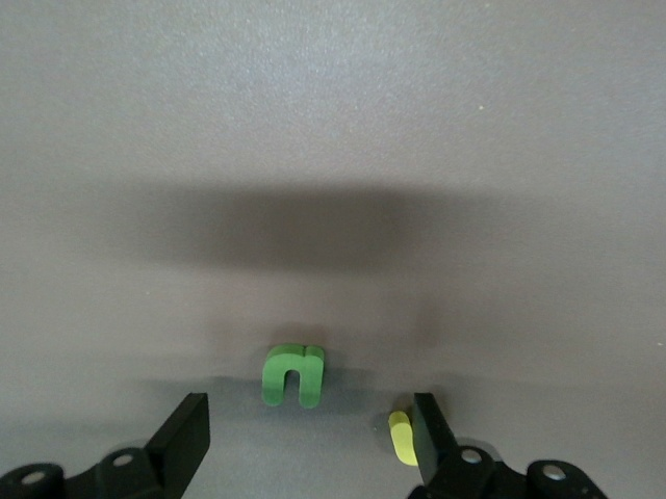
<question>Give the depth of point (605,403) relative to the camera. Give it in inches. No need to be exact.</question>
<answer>7 inches</answer>
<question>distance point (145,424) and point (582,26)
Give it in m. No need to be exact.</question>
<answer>0.22 meters</answer>
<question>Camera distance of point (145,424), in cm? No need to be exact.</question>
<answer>17 centimeters</answer>
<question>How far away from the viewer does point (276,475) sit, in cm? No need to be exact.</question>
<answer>18 centimeters</answer>
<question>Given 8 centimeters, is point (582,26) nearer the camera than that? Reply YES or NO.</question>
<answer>NO</answer>
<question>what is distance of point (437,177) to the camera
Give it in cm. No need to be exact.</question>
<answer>14 centimeters</answer>
